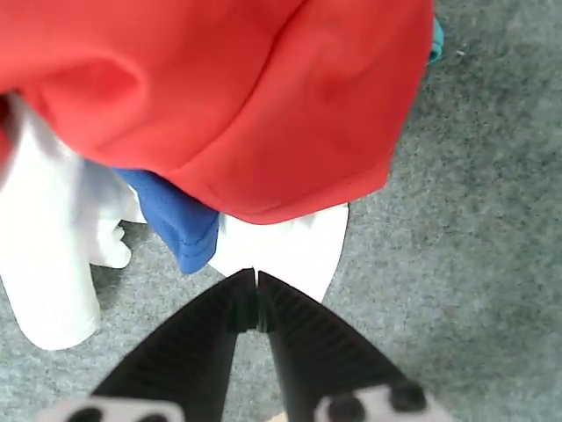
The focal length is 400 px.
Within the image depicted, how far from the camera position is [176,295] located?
0.713 ft

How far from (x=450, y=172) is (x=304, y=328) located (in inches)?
5.16

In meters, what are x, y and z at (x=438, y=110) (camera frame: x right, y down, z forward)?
(0.074, -0.047, 0.185)

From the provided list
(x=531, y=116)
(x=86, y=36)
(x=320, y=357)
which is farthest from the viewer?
(x=531, y=116)

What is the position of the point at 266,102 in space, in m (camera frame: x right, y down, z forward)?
(-0.004, -0.030, 0.110)

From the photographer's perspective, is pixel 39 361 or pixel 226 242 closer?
pixel 226 242

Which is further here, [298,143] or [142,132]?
[298,143]

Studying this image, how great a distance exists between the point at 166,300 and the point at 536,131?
205 millimetres

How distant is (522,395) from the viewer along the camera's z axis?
0.238 m

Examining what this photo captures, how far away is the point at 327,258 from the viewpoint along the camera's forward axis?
7.79 inches

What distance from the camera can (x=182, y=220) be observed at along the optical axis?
13.4cm

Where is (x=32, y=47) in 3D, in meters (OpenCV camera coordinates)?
(-0.043, -0.029, 0.069)

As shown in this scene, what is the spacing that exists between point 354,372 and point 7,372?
240mm

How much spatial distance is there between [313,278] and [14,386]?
0.632 feet

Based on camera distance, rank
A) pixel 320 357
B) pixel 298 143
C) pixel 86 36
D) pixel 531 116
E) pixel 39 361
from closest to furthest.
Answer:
pixel 86 36, pixel 320 357, pixel 298 143, pixel 531 116, pixel 39 361

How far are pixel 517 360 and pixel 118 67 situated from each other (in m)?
0.257

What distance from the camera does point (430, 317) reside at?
0.722 feet

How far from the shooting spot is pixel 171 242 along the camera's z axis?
0.495 feet

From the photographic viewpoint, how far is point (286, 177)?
0.443 feet

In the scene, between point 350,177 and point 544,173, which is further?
point 544,173

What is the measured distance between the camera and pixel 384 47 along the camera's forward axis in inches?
5.53

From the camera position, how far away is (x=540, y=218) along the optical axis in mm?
202

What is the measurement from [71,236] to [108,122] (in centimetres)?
7.4
